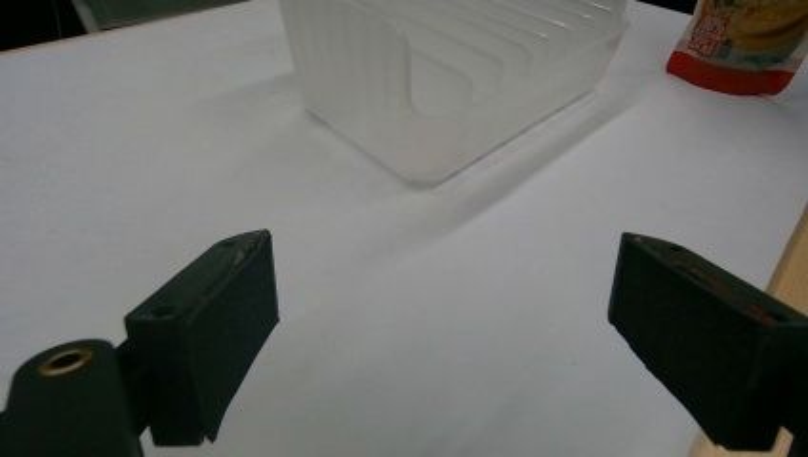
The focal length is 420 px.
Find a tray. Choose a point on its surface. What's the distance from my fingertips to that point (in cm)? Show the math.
Where the fingertips would meet: at (439, 256), depth ≈ 11.4 cm
Tray: at (448, 77), depth ≈ 30.6 cm
Ahead = object depth − fingertip depth = 30.6 − 11.4 = 19.2 cm
Right of the fingertips ≈ 2.3 cm
Down from the fingertips ≈ -12.0 cm
Distance = √(ahead² + right² + down²) = √(19.2² + 2.3² + (-12.0)²) = 22.8 cm
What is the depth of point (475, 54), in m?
0.289
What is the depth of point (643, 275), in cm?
8.5
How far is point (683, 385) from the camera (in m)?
0.076
